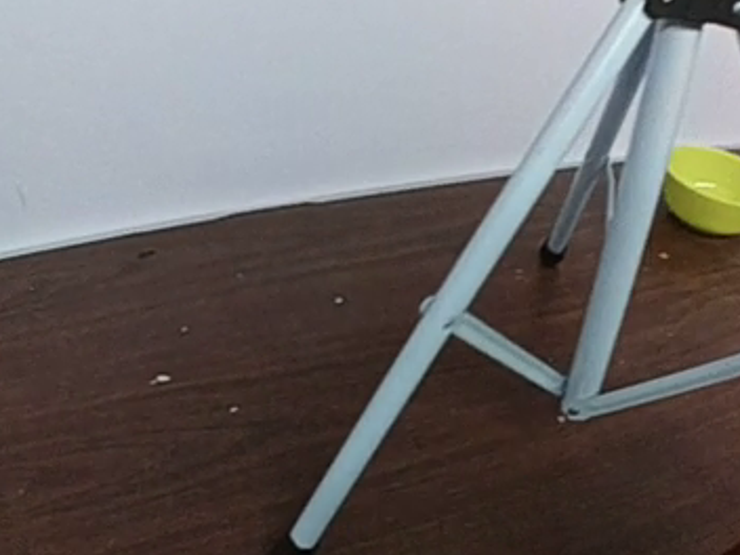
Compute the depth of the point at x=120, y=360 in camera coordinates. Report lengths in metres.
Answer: 0.450
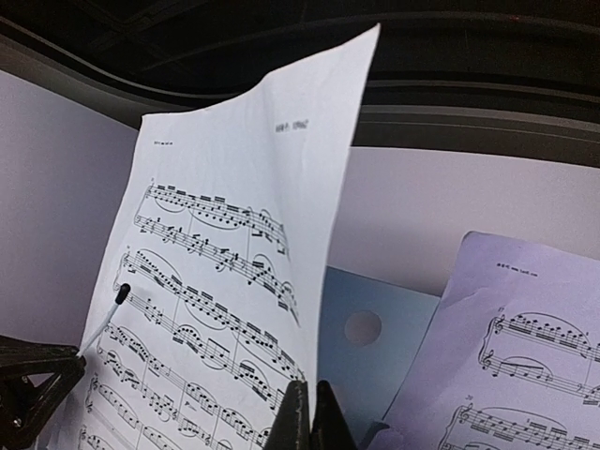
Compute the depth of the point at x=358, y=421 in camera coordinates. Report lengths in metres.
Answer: 0.129
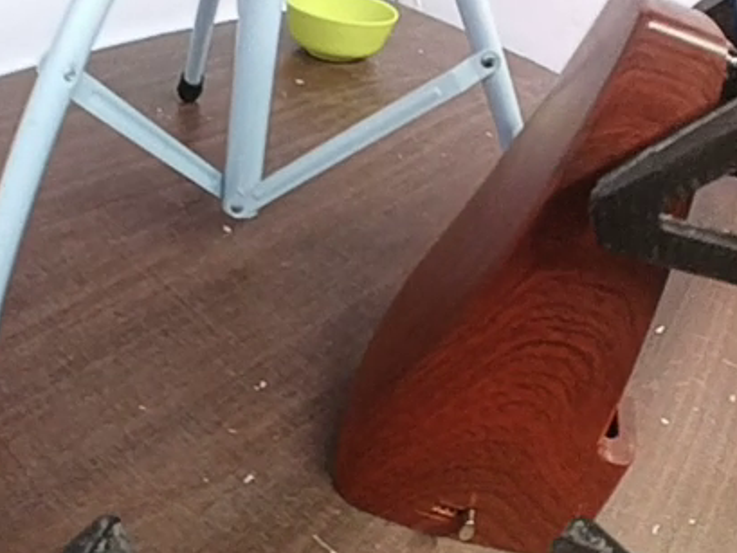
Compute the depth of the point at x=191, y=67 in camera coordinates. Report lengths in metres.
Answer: 0.413
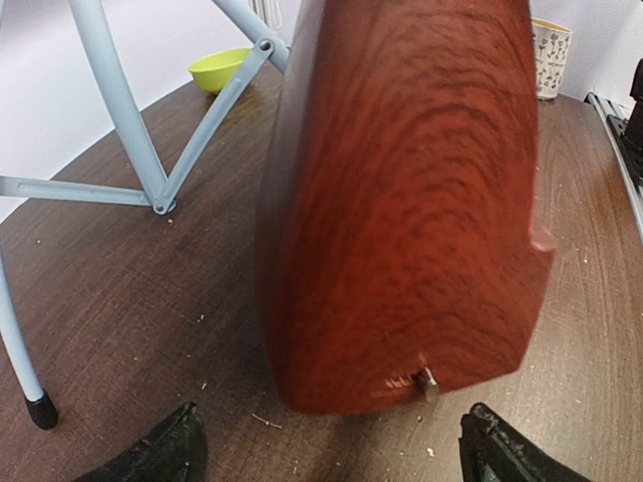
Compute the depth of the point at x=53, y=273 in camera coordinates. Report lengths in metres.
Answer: 0.245
